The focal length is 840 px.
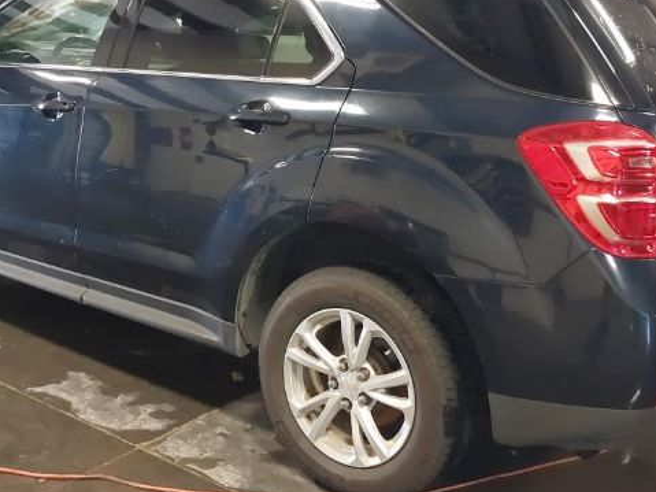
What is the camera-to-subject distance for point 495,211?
2.20m

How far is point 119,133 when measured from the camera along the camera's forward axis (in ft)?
9.69

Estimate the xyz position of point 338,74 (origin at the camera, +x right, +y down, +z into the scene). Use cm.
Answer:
(3, -51, 249)

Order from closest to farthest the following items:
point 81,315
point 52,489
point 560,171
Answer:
point 560,171 < point 52,489 < point 81,315

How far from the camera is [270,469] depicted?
279 centimetres

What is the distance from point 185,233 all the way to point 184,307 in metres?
0.27

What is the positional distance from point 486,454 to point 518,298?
3.15ft

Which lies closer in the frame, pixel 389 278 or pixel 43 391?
pixel 389 278

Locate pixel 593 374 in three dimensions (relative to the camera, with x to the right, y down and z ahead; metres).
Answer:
(0.68, 0.33, 2.17)

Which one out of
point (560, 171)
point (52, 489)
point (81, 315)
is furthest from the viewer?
point (81, 315)

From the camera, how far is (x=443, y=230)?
2270mm

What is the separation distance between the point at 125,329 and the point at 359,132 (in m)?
1.95

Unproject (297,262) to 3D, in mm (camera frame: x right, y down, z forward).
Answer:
(-101, 53, 2795)

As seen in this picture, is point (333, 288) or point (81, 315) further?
point (81, 315)

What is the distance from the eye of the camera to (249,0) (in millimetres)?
2758

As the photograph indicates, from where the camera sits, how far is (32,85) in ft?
10.7

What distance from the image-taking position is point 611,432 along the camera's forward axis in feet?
7.28

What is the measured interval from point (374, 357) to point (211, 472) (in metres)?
0.68

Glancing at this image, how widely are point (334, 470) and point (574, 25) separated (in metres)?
1.48

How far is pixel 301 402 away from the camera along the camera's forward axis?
2.67m

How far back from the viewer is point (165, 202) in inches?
112

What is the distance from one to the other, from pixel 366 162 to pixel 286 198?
288mm

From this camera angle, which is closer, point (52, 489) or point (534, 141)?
point (534, 141)
